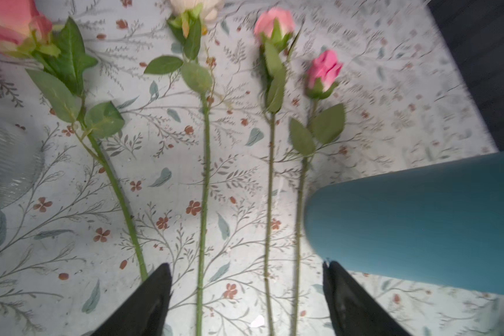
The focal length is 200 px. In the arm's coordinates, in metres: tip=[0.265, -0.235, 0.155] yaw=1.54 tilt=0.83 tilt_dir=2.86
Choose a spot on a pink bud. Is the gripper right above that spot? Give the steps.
Pink bud: at (323, 70)
Going straight down, the gripper lands at: (212, 251)
Error right in the picture ≈ 0.146 m
Error up in the picture ≈ 0.234 m
Picture right, in the arm's axes = (cos(yaw), sin(yaw)) = (cos(1.54), sin(1.54)) = (0.031, 1.000)
Picture up, in the arm's axes = (-sin(yaw), cos(yaw)) = (-1.000, 0.031)
Move = error right × picture right + error up × picture up = 0.146 × (0.031, 1.000) + 0.234 × (-1.000, 0.031) = (-0.229, 0.153) m
Target = tip + move = (0.265, -0.235) + (-0.229, 0.153) = (0.036, -0.082) m
Distance to move = √((-0.229)² + 0.153²) = 0.275 m
Lined up (within 0.02 m)? 0.275 ≥ 0.02, so no
